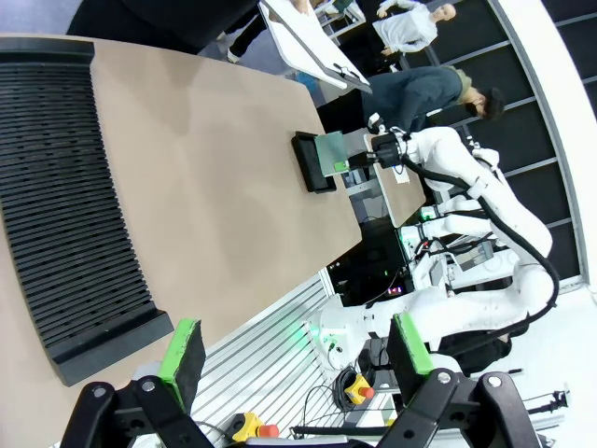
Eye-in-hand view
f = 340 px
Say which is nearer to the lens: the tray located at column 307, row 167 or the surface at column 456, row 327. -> the surface at column 456, row 327
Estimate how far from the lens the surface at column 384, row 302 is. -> 1.005m
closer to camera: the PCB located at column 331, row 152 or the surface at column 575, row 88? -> the PCB located at column 331, row 152
